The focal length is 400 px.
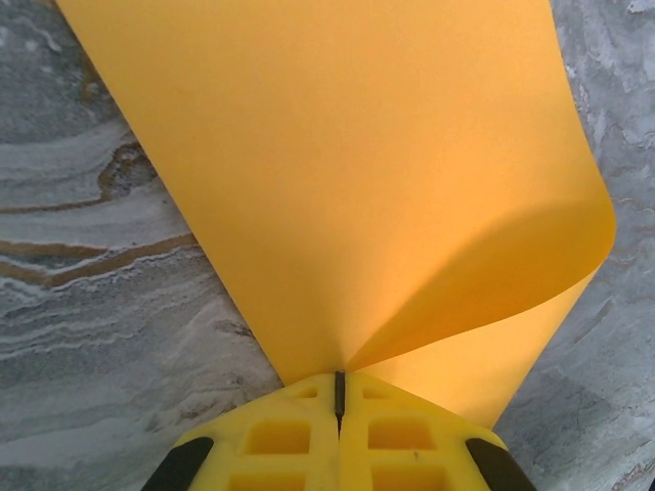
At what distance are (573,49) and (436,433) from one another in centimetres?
10.4

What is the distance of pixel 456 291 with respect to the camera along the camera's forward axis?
10.7cm

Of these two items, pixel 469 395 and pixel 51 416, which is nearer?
pixel 51 416

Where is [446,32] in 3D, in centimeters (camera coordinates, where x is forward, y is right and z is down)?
(8.3, 2.4, -4.5)

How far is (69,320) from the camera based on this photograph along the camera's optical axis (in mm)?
63

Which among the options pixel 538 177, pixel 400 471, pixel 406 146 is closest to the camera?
pixel 400 471

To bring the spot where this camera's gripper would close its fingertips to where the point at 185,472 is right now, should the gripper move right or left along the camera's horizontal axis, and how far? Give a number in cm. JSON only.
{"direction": "left", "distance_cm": 2.2}

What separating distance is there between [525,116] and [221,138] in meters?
0.079

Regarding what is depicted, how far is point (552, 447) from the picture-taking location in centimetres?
15.6

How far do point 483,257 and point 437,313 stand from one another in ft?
0.067

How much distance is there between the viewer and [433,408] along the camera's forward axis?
72mm

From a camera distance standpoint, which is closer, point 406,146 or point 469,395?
point 406,146

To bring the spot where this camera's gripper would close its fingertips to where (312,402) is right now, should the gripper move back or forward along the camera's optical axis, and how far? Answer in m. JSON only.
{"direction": "back", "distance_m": 0.017}

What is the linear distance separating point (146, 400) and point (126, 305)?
0.019 meters

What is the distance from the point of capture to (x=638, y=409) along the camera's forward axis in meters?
0.190

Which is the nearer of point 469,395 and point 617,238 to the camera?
point 469,395

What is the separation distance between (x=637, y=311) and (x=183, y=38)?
19.0cm

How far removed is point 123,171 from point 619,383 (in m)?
0.206

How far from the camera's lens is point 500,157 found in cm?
10.2

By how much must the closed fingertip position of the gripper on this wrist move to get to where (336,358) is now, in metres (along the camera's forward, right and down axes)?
(-0.002, -0.001, -0.010)

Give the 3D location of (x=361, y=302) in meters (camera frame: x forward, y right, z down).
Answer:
(0.090, 0.007, 0.013)

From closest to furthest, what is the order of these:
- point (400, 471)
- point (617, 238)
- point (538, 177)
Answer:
point (400, 471), point (538, 177), point (617, 238)

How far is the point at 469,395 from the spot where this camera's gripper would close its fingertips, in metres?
0.048

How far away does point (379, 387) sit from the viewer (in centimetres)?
8.2

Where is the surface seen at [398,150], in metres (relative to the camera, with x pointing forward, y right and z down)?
(0.085, 0.014, -0.020)

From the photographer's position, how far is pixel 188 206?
2.64 inches

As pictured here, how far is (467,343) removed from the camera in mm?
114
